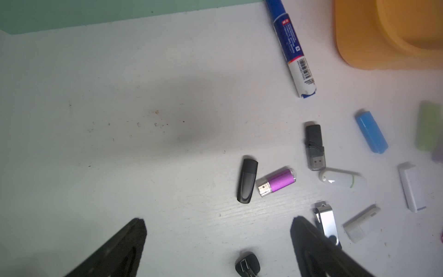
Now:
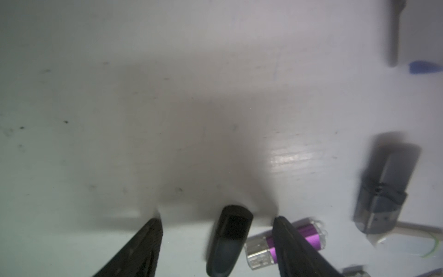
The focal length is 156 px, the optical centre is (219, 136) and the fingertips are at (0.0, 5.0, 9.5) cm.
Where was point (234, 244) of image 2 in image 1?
[250, 175]
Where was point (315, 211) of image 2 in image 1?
[288, 162]
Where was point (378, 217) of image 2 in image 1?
[316, 160]
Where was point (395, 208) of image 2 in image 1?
[322, 154]
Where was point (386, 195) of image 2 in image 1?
[314, 147]
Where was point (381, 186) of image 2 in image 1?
[310, 142]
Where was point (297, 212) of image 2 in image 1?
[280, 163]
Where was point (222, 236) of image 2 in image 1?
[245, 171]
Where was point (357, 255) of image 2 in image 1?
[318, 192]
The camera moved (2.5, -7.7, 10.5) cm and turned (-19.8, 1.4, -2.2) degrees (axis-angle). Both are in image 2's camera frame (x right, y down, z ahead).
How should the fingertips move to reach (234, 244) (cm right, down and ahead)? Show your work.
Same point in image 1: (250, 175)
Lens distortion: small
Without the rotation = (250, 175) rotated by (19.8, -1.4, 2.2) degrees = (245, 121)
Parallax in y = 121 − 244 = -123 px
Pixels from centre = 121 − 136 = -15 px
Depth = (focal length × move down − pixels from centre × move ahead) ÷ parallax = (156 × (-7.7) − (-15) × 10.5) ÷ (-123) = (-1201.2 − (-157.5)) ÷ (-123) = -1043.7 ÷ (-123) = 8.5 cm
Right of the camera ≈ 0.8 cm
Down from the camera ≈ 5.5 cm
Offset = (right, down, depth) − fingertips = (0.8, 5.5, 8.5) − (0.0, 5.0, 9.5) = (0.8, 0.5, -1.0) cm
Between the fingers? yes
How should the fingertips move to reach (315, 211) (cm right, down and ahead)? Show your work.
Same point in image 1: (288, 162)
Lens distortion: small
Without the rotation = (288, 162) rotated by (19.8, -1.4, 2.2) degrees = (283, 110)
Parallax in y = 110 − 211 = -101 px
Pixels from centre = 110 − 136 = -26 px
Depth = (focal length × move down − pixels from centre × move ahead) ÷ parallax = (156 × (-7.7) − (-26) × 10.5) ÷ (-101) = (-1201.2 − (-273)) ÷ (-101) = -928.2 ÷ (-101) = 9.2 cm
Right of the camera ≈ 5.6 cm
Down from the camera ≈ 4.1 cm
Offset = (right, down, depth) − fingertips = (5.6, 4.1, 9.2) − (0.0, 5.0, 9.5) = (5.6, -0.9, -0.3) cm
Between the fingers? no
